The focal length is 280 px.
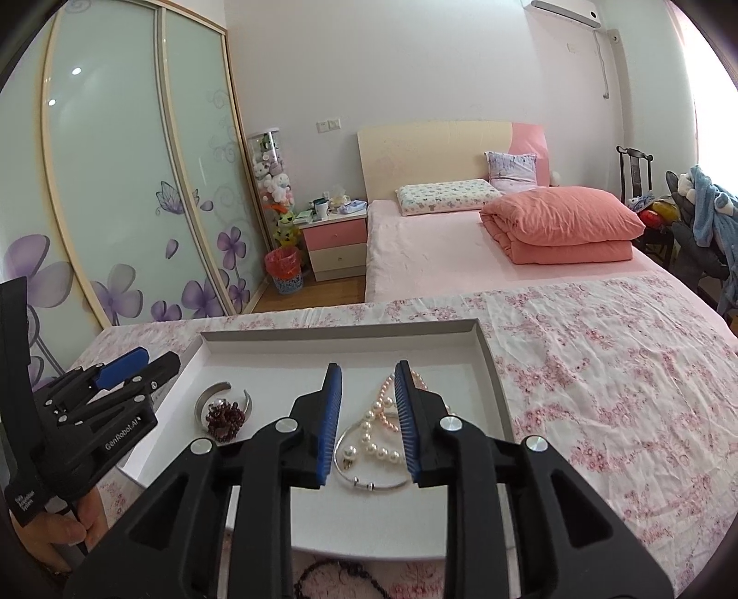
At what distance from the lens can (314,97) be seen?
1.69 meters

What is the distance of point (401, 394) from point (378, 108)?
216.4 centimetres

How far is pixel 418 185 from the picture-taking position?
6.020 ft

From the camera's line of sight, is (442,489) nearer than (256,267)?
Yes

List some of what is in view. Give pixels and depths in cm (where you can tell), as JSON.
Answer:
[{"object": "pearl bracelets", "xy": [376, 422]}, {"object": "tray", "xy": [483, 351], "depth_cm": 23.7}, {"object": "floral cloth", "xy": [599, 368], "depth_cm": 20.7}, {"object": "dark bead strand", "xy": [354, 569]}]

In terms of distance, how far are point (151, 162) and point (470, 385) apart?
153.8 centimetres

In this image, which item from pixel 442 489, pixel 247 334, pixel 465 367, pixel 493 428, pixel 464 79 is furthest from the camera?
pixel 464 79

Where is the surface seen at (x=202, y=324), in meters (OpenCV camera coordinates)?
(-0.264, 0.041, 0.397)

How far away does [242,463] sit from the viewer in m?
0.06

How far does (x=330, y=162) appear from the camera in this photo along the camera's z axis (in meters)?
1.96

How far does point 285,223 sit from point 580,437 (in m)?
2.08

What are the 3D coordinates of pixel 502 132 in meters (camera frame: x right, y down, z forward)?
(1.005, -1.246, 1.696)

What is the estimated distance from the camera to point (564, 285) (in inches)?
13.27

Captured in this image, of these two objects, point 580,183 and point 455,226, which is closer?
point 455,226

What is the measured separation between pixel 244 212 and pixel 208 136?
2.144 ft

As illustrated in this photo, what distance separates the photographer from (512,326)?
0.29 metres

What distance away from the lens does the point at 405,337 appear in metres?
0.28

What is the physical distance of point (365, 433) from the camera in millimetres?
208
